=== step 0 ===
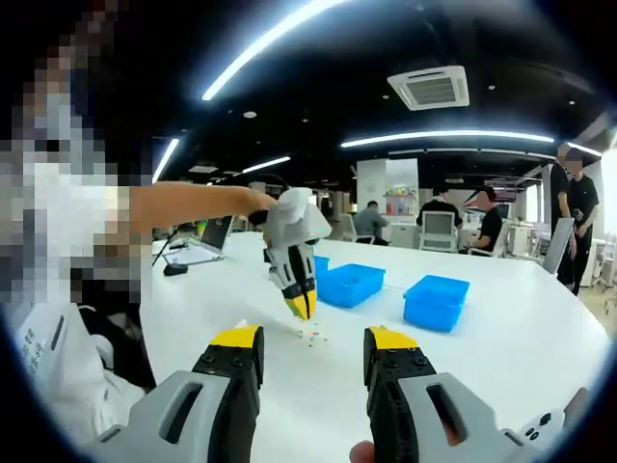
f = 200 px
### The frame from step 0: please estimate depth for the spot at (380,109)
257 centimetres.

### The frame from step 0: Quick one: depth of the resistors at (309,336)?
34 centimetres.

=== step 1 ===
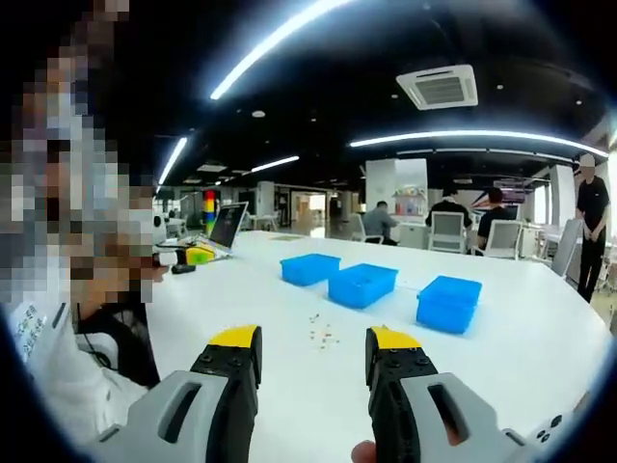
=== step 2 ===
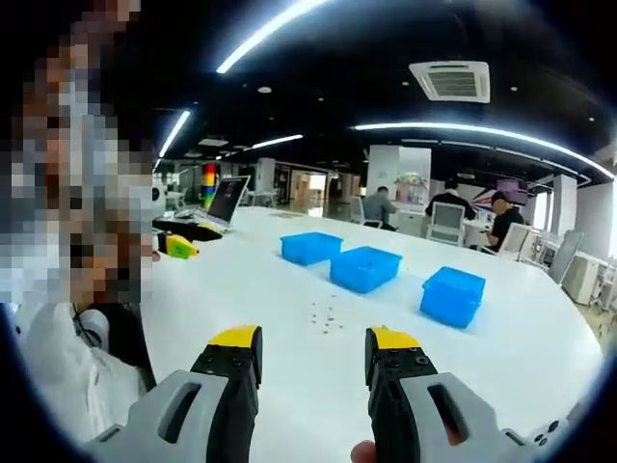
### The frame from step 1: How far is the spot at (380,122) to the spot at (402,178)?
140 centimetres.

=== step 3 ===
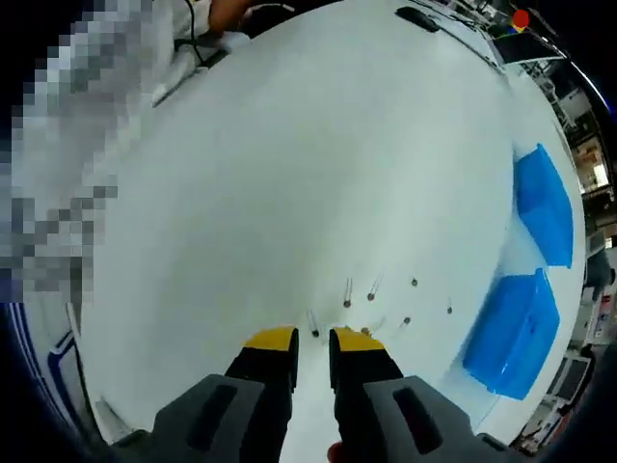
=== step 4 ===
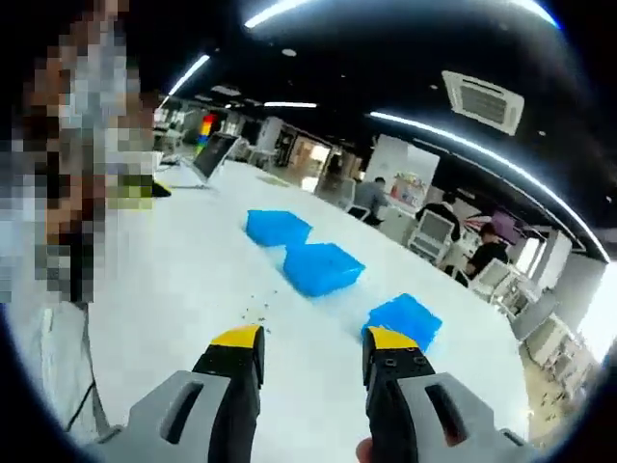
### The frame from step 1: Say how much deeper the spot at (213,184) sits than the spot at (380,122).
222 centimetres.

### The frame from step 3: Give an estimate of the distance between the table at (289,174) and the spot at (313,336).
12 centimetres.

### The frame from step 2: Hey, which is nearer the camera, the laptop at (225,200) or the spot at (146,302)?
The spot at (146,302).

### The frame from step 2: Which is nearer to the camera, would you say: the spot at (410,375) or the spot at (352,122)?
The spot at (410,375).

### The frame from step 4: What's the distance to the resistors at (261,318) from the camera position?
31 centimetres.

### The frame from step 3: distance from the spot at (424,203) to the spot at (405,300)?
8 centimetres.

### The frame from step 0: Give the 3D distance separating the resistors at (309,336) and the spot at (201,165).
580 centimetres.

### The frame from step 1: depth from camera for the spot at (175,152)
356 centimetres.

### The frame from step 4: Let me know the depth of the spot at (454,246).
232 centimetres.

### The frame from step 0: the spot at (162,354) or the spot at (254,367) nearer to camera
The spot at (254,367).

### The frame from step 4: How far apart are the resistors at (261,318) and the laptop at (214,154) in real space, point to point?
81 centimetres.

